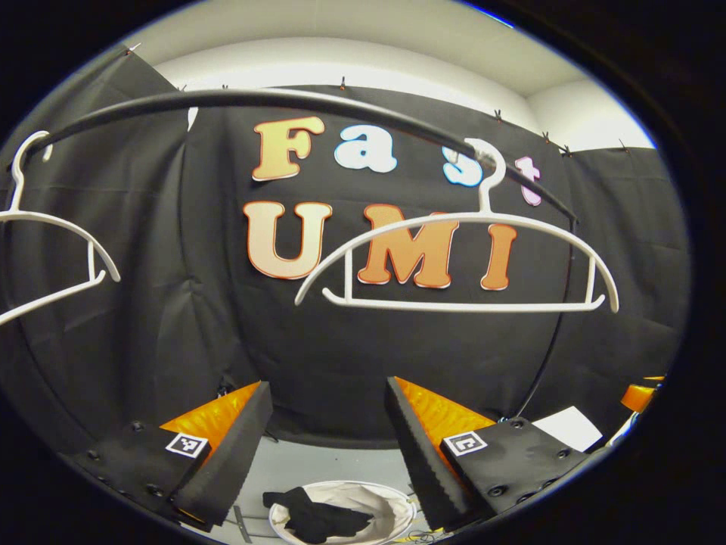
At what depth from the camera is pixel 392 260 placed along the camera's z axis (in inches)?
31.58

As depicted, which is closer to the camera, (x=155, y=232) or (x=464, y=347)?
(x=155, y=232)

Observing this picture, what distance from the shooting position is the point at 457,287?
0.855 m

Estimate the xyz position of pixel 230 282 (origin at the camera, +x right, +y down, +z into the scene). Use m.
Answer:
(-0.496, 0.044, 0.810)

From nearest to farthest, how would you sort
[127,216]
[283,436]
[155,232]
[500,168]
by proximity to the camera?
1. [500,168]
2. [127,216]
3. [155,232]
4. [283,436]

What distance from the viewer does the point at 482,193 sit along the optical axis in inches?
8.04

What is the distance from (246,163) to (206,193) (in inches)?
7.96

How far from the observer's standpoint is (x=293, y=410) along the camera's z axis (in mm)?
936

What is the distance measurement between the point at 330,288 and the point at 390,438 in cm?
100.6

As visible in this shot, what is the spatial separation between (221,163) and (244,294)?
0.611m

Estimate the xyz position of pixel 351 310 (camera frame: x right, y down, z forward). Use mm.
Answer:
(-39, 152, 838)

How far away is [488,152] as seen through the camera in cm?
19.7

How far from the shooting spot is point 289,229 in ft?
2.544

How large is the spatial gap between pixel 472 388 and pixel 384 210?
0.972m

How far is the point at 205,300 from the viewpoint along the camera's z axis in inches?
29.68

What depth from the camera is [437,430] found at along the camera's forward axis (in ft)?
0.273

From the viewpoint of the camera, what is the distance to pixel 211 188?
2.462ft

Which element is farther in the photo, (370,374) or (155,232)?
(370,374)

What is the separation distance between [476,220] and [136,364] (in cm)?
88.6

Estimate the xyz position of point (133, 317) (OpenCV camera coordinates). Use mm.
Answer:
(-659, 152, 452)

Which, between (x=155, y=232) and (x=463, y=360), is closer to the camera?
(x=155, y=232)

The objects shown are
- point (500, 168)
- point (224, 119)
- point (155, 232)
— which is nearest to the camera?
point (500, 168)

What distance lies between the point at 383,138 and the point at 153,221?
0.893 m
